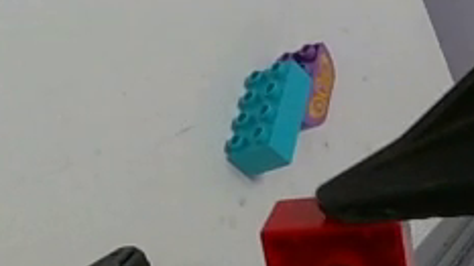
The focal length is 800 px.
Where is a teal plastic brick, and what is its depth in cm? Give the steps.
Position in the image: (273, 104)
Edge pixels: (252, 175), (286, 62)
Size in the image = √((286 − 252)² + (175 − 62)²) = 118 px
Physical size ≈ 6.8 cm
Distance from the camera = focal length × physical size ÷ size in the image = 800 × 6.8 ÷ 118 = 46.1 cm
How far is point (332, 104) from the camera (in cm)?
54.8
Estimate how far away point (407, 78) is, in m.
0.651
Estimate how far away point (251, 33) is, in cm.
48.9
